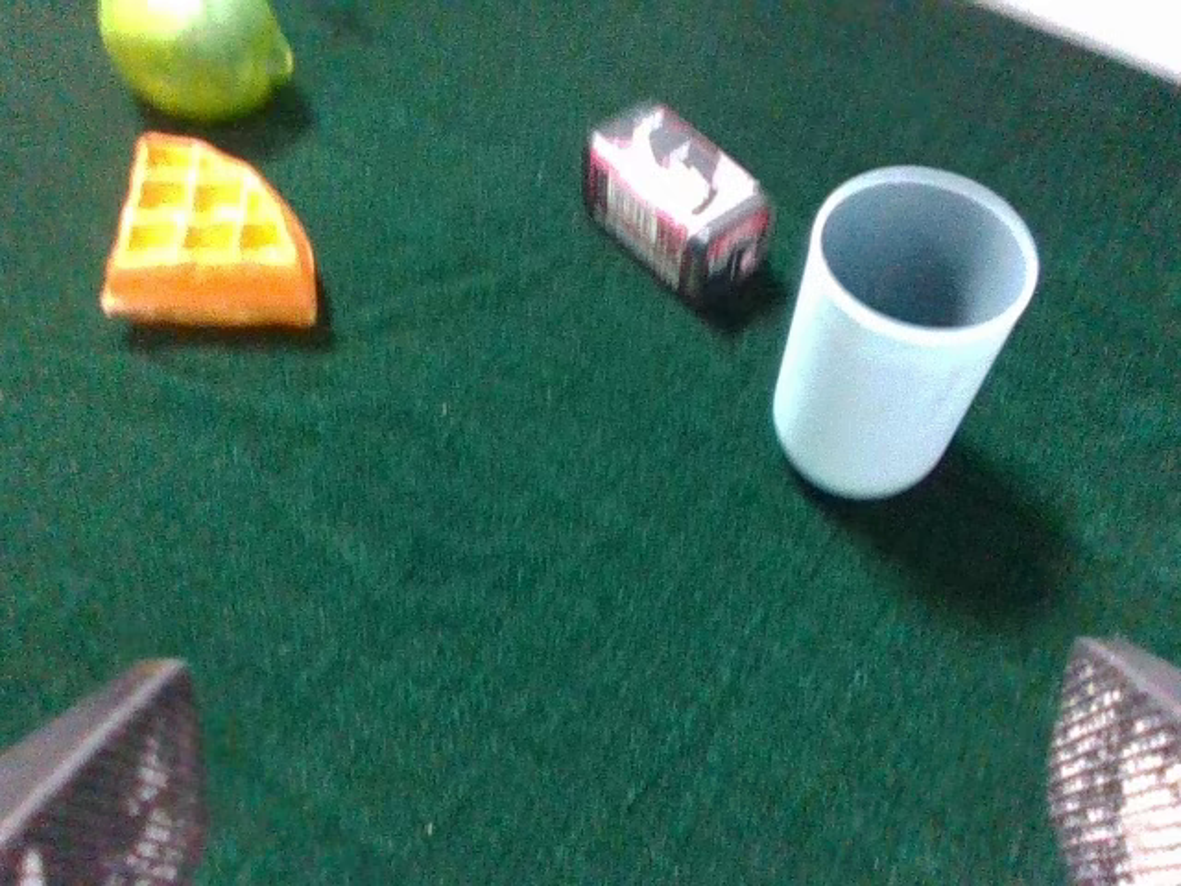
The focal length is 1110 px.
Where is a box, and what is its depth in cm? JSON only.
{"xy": [687, 211], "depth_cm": 45.5}
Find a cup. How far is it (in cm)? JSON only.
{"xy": [919, 268], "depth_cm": 40.3}
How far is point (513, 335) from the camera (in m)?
0.472
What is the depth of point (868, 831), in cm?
36.0
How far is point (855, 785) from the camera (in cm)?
36.8
